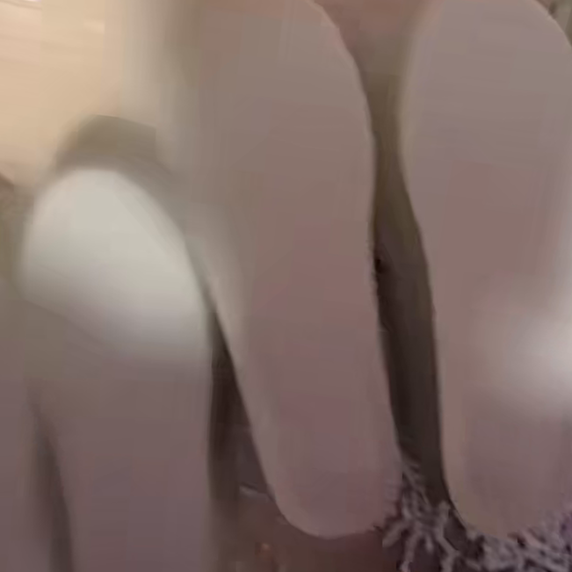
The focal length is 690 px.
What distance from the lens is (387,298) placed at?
32.5cm

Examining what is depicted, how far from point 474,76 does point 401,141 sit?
0.140 ft

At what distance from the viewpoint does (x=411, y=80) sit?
0.30 m

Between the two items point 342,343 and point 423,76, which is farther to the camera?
point 342,343

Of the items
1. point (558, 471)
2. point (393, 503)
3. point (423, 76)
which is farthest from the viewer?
point (393, 503)

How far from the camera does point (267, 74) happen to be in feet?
1.09

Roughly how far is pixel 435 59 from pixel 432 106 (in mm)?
20

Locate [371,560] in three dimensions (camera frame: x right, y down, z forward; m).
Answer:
(0.051, 0.164, 0.408)

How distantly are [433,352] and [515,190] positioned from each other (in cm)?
8.4

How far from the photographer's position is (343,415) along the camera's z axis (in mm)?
348

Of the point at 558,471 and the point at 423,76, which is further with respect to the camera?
the point at 558,471

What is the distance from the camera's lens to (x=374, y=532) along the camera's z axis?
0.41 m

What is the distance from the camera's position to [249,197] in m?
0.34

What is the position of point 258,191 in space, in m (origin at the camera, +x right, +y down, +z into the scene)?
(-0.014, -0.047, 0.344)

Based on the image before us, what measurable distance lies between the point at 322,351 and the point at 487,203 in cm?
10.8

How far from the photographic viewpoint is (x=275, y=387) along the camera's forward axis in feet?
1.15

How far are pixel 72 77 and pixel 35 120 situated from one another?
0.107 feet

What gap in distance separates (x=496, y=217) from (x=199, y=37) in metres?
0.16

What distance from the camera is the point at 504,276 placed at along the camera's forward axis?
12.64 inches

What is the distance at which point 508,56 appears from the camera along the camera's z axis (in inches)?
12.13

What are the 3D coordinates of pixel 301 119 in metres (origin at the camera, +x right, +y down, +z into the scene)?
(0.008, -0.081, 0.338)

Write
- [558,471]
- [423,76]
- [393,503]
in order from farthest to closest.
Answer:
[393,503] > [558,471] > [423,76]
